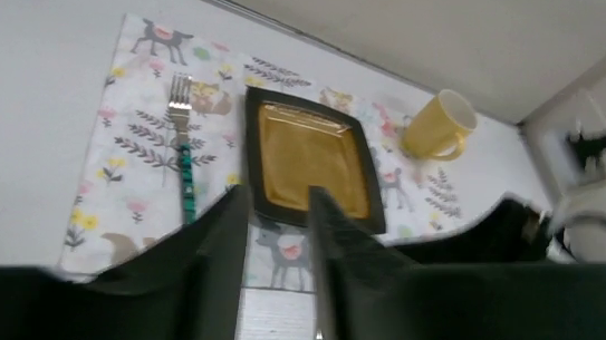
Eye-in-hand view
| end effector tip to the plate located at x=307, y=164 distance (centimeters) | 43 |
